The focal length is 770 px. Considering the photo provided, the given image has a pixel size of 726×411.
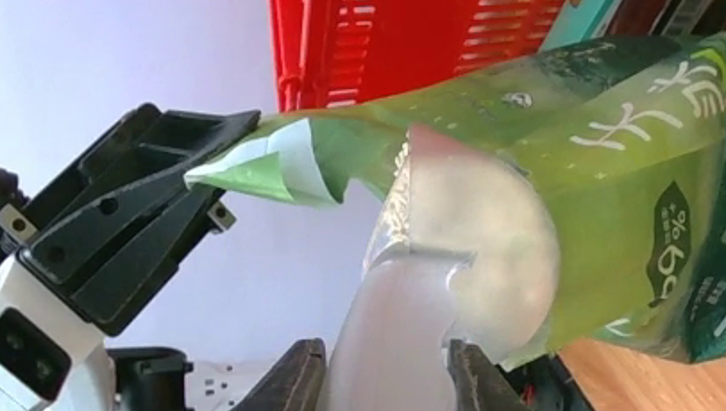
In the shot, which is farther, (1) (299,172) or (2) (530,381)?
(2) (530,381)

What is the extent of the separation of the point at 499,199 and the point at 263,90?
2.579ft

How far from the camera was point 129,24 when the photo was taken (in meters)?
0.880

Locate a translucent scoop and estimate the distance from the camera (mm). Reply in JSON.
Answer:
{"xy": [396, 406], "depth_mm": 122}

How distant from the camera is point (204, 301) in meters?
1.036

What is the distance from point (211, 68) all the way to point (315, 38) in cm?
40.5

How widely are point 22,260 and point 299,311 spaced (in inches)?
28.55

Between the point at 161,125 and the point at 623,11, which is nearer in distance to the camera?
the point at 161,125

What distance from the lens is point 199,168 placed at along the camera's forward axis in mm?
343

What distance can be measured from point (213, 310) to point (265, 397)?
0.963 meters

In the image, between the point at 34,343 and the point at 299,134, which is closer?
the point at 299,134

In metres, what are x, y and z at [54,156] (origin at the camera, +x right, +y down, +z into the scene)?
(-0.365, -0.057, 0.923)

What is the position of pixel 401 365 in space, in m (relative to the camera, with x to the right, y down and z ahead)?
(0.007, 0.027, 0.130)

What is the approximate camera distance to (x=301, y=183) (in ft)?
0.974

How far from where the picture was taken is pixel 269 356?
3.570 feet

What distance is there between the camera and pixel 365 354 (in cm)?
13.2

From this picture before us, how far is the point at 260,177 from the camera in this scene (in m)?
0.310

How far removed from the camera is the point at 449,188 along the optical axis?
174mm
